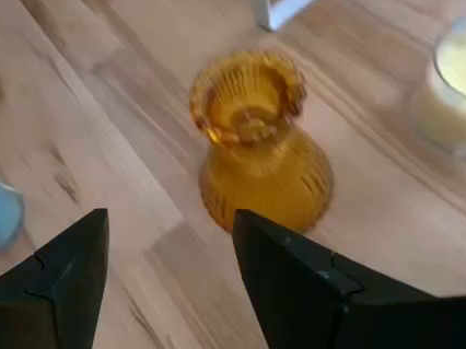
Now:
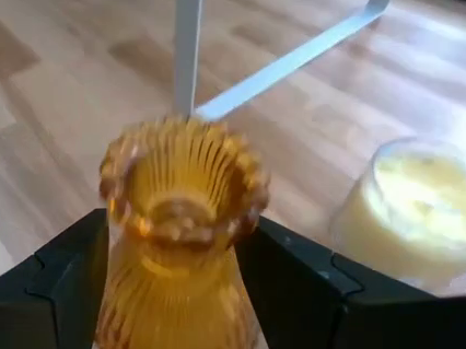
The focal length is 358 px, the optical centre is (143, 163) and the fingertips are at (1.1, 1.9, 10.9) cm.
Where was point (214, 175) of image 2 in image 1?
[265, 86]
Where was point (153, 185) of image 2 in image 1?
[224, 103]
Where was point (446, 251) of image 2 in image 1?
out of view
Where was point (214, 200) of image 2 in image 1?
[272, 102]
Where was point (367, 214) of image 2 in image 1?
[432, 95]
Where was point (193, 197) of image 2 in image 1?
[255, 104]
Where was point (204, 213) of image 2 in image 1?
[267, 113]
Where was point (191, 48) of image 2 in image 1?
out of view
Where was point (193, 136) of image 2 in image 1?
[243, 62]
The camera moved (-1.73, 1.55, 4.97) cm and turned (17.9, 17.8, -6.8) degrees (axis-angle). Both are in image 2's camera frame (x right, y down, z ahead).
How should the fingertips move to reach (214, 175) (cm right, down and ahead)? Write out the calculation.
Same point in image 1: (265, 86)
Lens distortion: small
Corrected for the turn = (265, 86) rotated by (-17.9, -17.8, 6.8) degrees = (149, 208)
Shift in x = 149 - 214 = -65 px
Pixels from centre = 149 - 143 = 6 px
Depth = (focal length * move right - pixels from centre * move ahead) / shift = (358 * (-1.73) - 6 * 4.97) / (-65) = (-619.34 - 29.82) / (-65) = -649.16 / (-65) = 10.0 cm
Right of the camera = (x - centre x) * depth / focal length = (214 - 143) * 10.0 / 358 = 2.0 cm
Down from the camera = (y - centre y) * depth / focal length = (175 - 163) * 10.0 / 358 = 0.3 cm
Offset = (right, down, depth) - fingertips = (2.0, 0.3, 10.0) - (1.1, 1.9, 10.9) = (0.9, -1.6, -0.9) cm
Between the fingers? maybe
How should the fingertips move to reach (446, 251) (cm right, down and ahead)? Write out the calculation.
Same point in image 1: out of view, so can't triangulate
Depth ≈ 12.6 cm
Right of the camera = (x - centre x) * depth / focal length = (446 - 143) * 12.6 / 358 = 10.7 cm
Down from the camera = (y - centre y) * depth / focal length = (251 - 163) * 12.6 / 358 = 3.1 cm
Offset = (right, down, depth) - fingertips = (10.7, 3.1, 12.6) - (1.1, 1.9, 10.9) = (9.6, 1.2, 1.7) cm
Between the fingers? no
